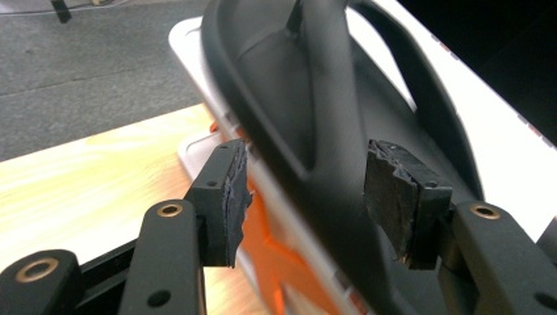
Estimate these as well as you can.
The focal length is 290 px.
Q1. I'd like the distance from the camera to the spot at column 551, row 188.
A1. ~22.1 cm

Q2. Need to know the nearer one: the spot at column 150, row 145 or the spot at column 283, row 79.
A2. The spot at column 283, row 79

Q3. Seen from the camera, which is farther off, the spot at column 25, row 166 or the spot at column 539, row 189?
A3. The spot at column 25, row 166

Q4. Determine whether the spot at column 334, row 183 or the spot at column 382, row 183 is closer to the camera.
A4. The spot at column 382, row 183

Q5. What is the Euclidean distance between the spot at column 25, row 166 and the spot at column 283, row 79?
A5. ~29.2 cm

